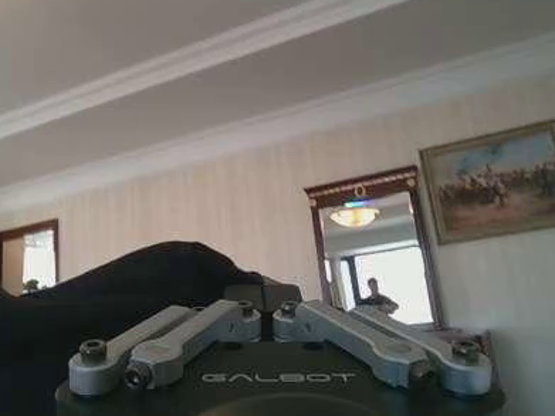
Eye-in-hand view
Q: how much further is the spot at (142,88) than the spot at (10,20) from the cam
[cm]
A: 67
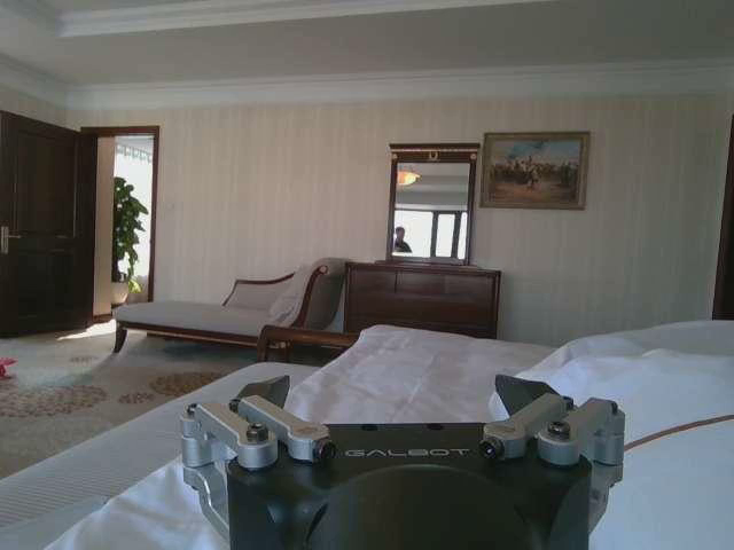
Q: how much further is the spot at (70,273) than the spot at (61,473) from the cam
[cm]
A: 357
